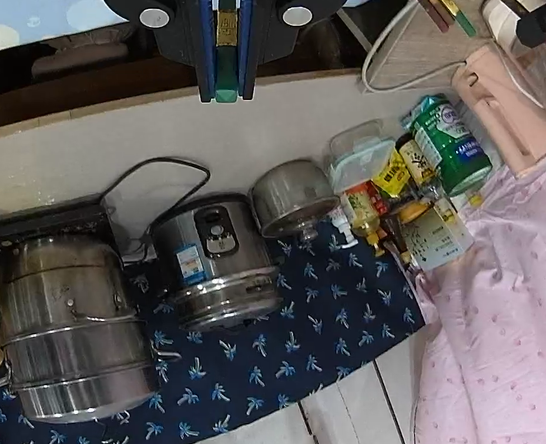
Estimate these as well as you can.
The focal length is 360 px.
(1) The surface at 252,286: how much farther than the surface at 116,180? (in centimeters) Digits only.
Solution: 16
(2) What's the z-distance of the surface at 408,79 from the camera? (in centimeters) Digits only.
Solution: 57
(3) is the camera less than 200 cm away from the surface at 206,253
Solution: Yes.
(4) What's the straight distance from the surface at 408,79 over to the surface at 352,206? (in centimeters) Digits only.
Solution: 44
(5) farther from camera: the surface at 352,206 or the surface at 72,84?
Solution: surface at 352,206
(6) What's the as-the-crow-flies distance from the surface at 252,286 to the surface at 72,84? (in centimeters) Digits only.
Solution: 51
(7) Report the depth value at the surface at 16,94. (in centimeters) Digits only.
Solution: 49
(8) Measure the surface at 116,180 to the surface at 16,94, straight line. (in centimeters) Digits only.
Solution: 25
